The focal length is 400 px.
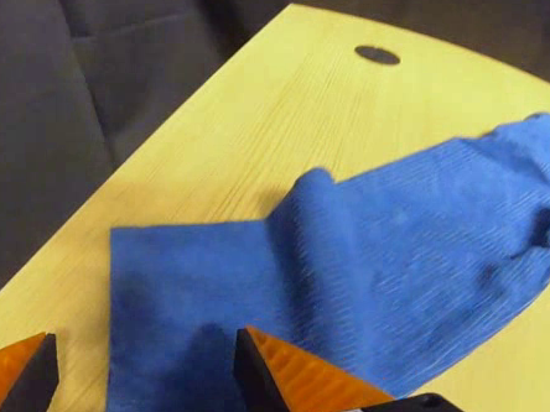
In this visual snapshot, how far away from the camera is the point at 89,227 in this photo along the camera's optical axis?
18.9 cm

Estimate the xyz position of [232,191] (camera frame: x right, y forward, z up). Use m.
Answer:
(-0.025, 0.228, 0.010)

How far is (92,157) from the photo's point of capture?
2.228 ft

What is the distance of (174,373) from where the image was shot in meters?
0.145

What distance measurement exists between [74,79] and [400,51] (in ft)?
1.655

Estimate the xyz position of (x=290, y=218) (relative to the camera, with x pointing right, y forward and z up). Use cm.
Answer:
(0.9, 21.2, -0.7)

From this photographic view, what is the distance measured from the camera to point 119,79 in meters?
0.628

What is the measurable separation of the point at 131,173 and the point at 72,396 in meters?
0.148

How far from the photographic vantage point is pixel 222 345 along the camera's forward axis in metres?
0.160

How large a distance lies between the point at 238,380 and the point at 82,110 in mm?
625

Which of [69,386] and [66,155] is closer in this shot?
[69,386]

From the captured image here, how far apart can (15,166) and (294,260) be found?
0.558 meters

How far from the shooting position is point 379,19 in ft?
1.755

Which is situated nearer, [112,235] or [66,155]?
[112,235]

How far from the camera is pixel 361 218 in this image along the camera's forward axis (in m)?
0.226

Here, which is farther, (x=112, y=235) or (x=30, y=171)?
(x=30, y=171)

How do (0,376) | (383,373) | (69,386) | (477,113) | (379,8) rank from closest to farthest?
(0,376), (69,386), (383,373), (477,113), (379,8)

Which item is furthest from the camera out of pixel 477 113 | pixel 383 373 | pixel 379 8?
pixel 379 8

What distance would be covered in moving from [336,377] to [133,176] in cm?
17.1

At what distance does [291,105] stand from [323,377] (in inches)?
9.80

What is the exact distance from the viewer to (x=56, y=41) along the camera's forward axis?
495mm

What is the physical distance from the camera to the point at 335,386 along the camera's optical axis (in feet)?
0.352

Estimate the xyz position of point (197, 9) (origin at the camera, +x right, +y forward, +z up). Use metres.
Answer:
(-0.111, 0.615, 0.396)
